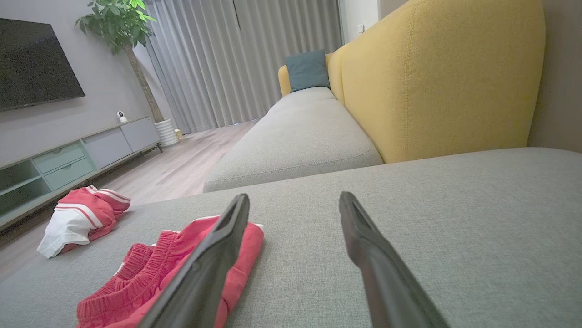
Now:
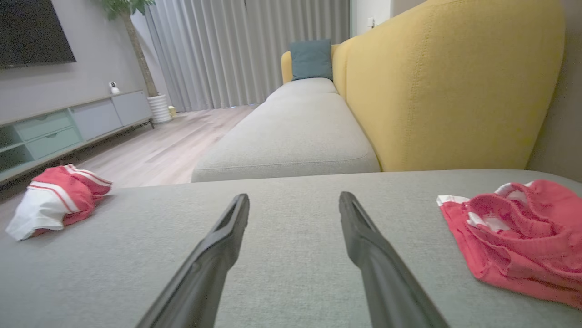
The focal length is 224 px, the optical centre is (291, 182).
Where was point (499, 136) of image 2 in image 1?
[495, 118]
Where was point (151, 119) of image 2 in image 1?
[159, 143]
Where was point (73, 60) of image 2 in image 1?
[83, 94]
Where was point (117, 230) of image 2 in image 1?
[140, 238]
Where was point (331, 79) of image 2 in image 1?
[328, 87]
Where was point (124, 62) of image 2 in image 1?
[130, 92]
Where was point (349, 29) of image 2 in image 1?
[341, 38]
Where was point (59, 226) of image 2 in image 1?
[86, 240]
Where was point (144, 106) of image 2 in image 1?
[151, 131]
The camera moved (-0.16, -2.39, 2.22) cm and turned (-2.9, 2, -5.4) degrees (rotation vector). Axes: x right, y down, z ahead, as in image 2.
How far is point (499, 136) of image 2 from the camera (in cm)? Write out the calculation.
In image 1: (495, 118)
Lens distortion: too large to triangulate
Estimated depth ≈ 46.2 cm
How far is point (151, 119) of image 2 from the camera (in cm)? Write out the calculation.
In image 1: (159, 143)
Lens distortion: small
Corrected for the turn = (159, 143) rotated by (2.9, -2, 5.4) degrees = (152, 117)
Shift in y = 117 − 119 = -2 px, too small to triangulate
Estimated depth ≈ 298.5 cm
